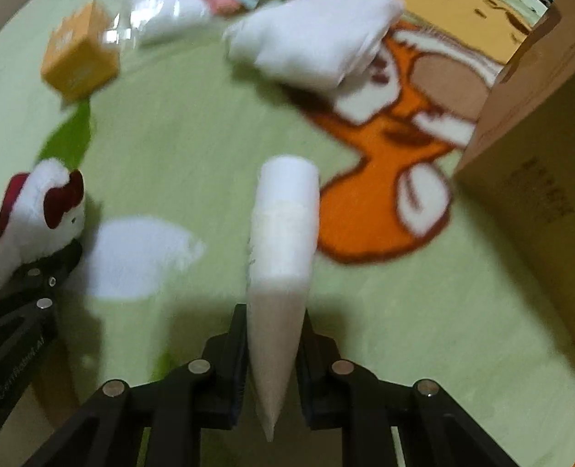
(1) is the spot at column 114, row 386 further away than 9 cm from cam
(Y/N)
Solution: N
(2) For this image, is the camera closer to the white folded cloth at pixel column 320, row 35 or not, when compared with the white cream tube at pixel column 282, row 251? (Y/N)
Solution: N
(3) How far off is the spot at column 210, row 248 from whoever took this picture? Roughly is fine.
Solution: about 13 cm
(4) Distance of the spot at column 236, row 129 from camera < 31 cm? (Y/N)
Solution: Y
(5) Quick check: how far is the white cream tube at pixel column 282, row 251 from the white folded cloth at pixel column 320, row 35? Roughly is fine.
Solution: about 12 cm
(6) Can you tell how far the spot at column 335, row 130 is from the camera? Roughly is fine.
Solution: about 15 cm
